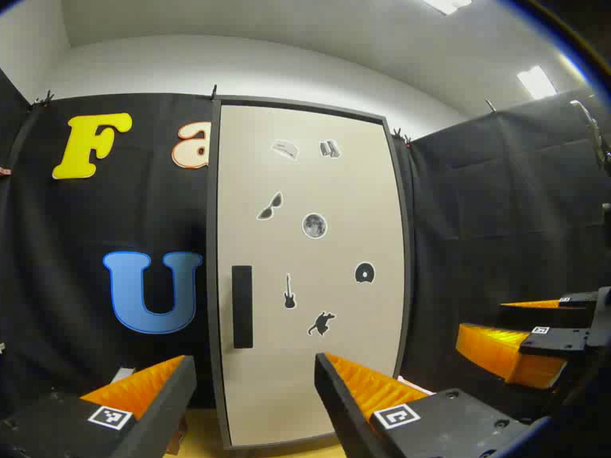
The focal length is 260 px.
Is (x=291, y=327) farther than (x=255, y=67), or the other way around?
(x=255, y=67)

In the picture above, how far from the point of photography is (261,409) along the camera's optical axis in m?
0.36

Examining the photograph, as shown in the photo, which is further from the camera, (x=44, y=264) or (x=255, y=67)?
(x=255, y=67)

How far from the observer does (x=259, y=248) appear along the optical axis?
39.5cm

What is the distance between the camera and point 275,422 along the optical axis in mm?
360

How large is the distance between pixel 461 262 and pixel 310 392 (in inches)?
41.00

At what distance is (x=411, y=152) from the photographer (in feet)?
4.54

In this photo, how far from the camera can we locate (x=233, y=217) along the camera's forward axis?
1.286 ft

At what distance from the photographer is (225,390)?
0.35 meters

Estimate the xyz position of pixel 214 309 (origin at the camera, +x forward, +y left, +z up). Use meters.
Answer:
(0.363, 0.140, -0.146)

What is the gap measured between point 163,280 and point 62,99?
3.171 ft

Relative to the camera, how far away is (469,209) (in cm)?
107.4

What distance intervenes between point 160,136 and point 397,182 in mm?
805

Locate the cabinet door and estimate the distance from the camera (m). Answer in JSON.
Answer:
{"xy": [311, 274], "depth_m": 0.413}

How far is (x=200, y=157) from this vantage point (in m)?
0.84

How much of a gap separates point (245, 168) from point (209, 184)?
0.07 metres

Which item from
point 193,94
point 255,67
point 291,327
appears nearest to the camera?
point 291,327

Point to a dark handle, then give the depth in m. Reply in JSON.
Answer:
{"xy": [241, 305], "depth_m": 0.345}

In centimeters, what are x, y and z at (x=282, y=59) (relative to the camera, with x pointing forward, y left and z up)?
(113.4, 6.5, 108.3)
